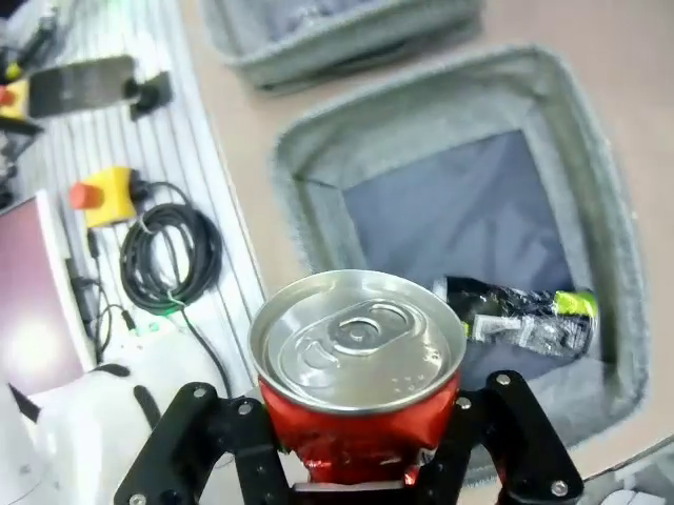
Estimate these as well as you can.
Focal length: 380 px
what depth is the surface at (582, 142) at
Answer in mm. Roughly 224 millimetres.
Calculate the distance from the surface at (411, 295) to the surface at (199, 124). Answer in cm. Roughly 46.3 centimetres in a straight line.
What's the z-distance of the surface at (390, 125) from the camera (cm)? I'd estimate 28.5 centimetres.
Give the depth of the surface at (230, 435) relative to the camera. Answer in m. 0.094 metres from the camera.
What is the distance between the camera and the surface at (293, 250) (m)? The camera is 0.322 metres from the surface at (293, 250).
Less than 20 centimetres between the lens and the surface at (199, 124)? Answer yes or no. no
